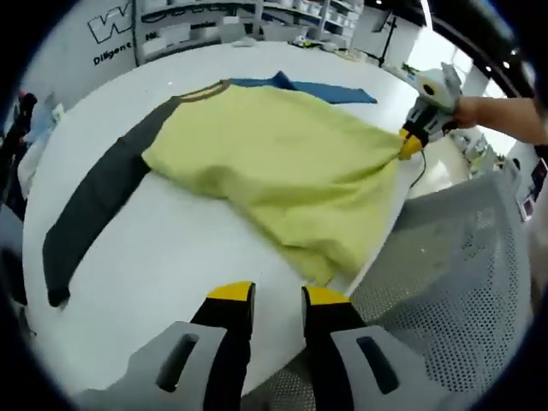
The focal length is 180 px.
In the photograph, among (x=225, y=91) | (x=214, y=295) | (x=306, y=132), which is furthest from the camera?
(x=225, y=91)

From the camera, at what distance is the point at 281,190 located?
0.179 meters

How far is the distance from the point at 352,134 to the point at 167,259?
0.313 m

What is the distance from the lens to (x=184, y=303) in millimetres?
121

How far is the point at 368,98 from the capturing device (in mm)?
423

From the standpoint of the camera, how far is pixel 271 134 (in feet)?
0.803

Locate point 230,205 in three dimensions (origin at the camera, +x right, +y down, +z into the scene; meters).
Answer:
(-0.047, 0.000, 0.177)

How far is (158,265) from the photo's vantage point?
0.435ft

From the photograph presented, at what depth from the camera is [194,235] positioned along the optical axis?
0.507ft

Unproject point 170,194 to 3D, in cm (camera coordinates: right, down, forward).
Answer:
(-11.6, -1.1, 17.3)

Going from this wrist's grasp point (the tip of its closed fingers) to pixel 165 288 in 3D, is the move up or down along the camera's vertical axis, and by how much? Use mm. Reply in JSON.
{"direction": "down", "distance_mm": 22}

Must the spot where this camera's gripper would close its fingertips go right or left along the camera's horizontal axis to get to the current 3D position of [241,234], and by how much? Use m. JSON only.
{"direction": "left", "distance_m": 0.030}

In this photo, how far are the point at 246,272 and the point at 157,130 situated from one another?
0.251 meters

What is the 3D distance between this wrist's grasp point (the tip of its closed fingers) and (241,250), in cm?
4.4

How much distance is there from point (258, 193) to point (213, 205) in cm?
4.7

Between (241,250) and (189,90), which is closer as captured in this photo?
(241,250)

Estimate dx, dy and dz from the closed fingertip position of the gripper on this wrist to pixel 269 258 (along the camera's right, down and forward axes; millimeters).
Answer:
(-5, -4, 30)

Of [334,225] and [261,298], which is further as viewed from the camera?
[334,225]

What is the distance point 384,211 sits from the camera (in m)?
0.202

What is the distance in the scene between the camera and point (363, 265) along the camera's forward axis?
0.159 m

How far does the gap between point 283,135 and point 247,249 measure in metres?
0.170

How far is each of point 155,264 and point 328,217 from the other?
6.85 inches

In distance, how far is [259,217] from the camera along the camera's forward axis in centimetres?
17.2

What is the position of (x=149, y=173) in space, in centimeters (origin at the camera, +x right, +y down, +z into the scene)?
(-16.0, -4.0, 18.4)

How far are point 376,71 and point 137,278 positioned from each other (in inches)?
61.62

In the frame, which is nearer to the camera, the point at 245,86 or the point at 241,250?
the point at 241,250

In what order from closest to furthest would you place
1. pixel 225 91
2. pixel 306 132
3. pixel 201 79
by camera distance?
pixel 306 132 < pixel 225 91 < pixel 201 79
